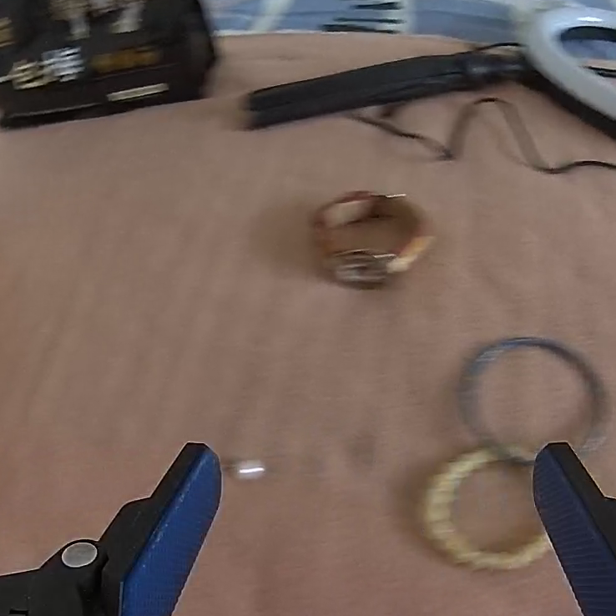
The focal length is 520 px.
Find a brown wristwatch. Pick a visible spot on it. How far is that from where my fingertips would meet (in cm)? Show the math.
Where the fingertips would meet: at (380, 456), depth ≈ 12.9 cm
Brown wristwatch: at (371, 244), depth ≈ 28.7 cm
Forward = object depth - fingertip depth = 28.7 - 12.9 = 15.8 cm
Right of the fingertips ≈ -0.4 cm
Down from the fingertips ≈ -7.6 cm
Total distance = √(forward² + right² + down²) = √(15.8² + (-0.4)² + (-7.6)²) = 17.5 cm
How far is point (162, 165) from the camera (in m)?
0.337
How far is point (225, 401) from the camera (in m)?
0.241
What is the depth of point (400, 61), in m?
0.359
